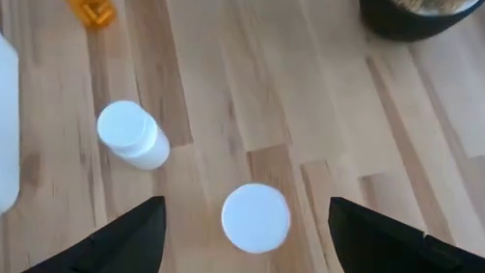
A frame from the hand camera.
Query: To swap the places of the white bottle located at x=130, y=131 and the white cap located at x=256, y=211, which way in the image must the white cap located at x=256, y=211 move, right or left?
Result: left
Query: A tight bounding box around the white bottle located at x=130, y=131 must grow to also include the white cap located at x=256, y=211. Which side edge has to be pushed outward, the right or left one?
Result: right
